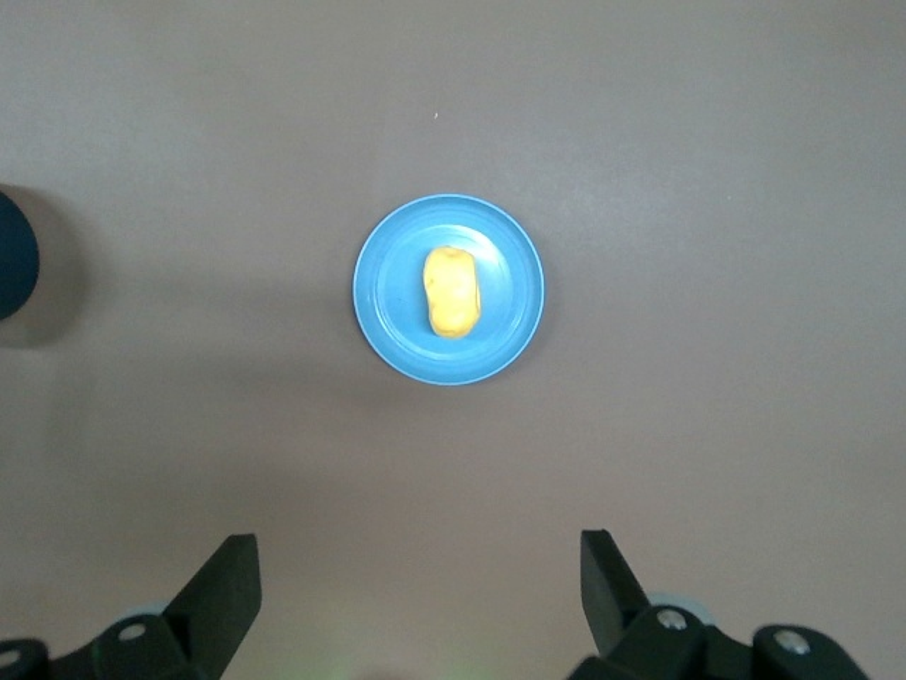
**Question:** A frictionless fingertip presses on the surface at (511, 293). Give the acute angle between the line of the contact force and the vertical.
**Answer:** roughly 11°

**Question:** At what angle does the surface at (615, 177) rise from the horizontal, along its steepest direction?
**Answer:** roughly 0°

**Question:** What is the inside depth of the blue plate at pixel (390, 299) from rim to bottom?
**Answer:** roughly 1.4 cm

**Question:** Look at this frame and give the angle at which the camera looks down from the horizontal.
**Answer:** roughly 80°

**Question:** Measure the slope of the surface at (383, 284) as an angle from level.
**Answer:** roughly 15°

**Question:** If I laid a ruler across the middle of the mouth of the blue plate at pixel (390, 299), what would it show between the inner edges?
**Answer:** roughly 18.2 cm

